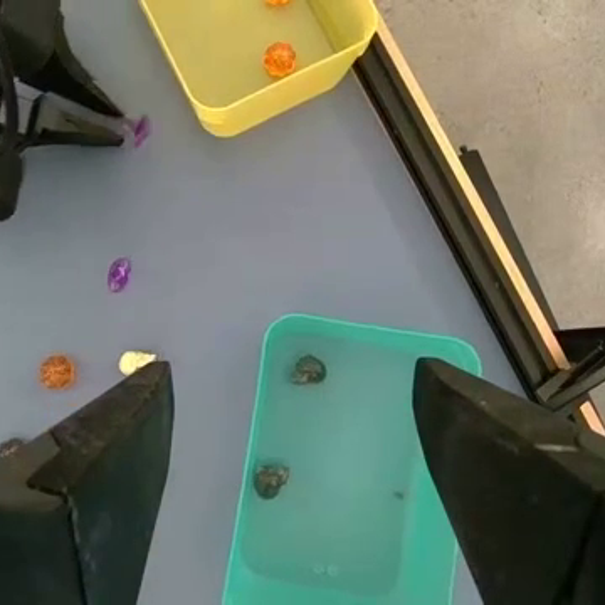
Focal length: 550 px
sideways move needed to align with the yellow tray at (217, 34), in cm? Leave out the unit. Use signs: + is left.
2.7
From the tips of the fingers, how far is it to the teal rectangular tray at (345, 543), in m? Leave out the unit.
0.302
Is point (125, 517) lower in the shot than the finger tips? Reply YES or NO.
YES
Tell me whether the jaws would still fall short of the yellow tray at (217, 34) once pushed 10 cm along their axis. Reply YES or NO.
YES
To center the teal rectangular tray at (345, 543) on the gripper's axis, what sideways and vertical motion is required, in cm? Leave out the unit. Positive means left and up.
-6.1, -22.6
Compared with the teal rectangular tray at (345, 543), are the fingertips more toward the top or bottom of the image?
top
